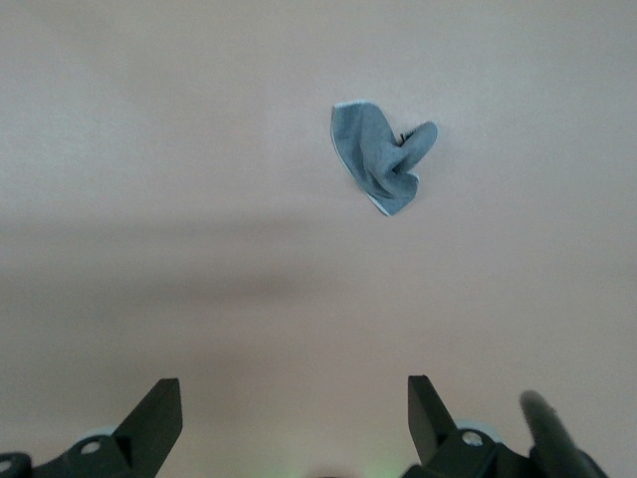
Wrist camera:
The distance separating the towel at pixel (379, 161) from the fingertips is 38.8 cm.
